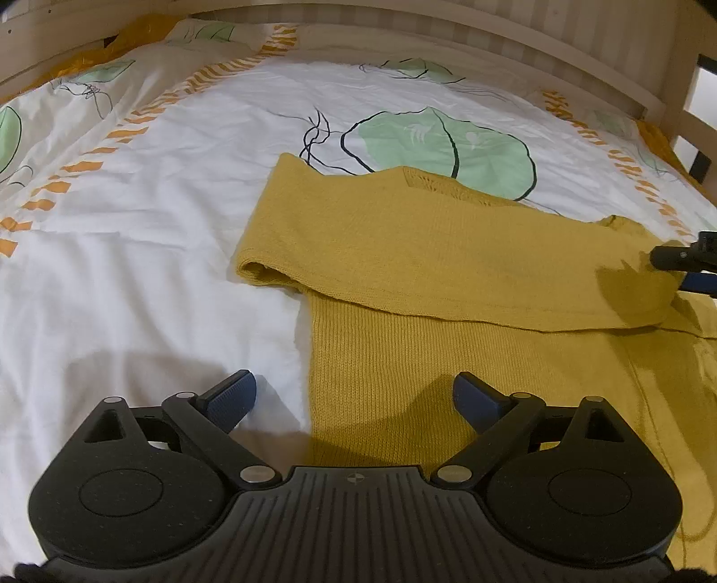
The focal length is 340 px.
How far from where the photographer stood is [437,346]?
0.149 metres

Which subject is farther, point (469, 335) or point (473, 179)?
point (473, 179)

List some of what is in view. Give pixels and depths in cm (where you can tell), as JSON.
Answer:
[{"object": "white duvet", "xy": [157, 233], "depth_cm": 18.7}, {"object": "pale wooden bed rail", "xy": [478, 24]}, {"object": "mustard-yellow knit sweater", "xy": [448, 250], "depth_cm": 19.4}]

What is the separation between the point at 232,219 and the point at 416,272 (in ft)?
0.396

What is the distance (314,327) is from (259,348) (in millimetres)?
26

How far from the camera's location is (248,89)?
430mm

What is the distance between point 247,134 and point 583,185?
0.395 m

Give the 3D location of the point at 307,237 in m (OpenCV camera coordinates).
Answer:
(-0.026, -0.035, 0.181)

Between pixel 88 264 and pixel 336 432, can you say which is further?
pixel 88 264

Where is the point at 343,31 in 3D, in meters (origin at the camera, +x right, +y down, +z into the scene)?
(-0.035, -0.789, 0.746)

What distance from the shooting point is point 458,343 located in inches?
5.98

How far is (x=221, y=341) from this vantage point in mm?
141

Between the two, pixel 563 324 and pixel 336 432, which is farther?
pixel 563 324

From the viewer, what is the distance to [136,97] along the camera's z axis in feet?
1.288

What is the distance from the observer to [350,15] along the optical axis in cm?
75.6

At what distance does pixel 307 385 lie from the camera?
131 mm

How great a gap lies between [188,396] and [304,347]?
61 millimetres

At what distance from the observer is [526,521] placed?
1.70 inches
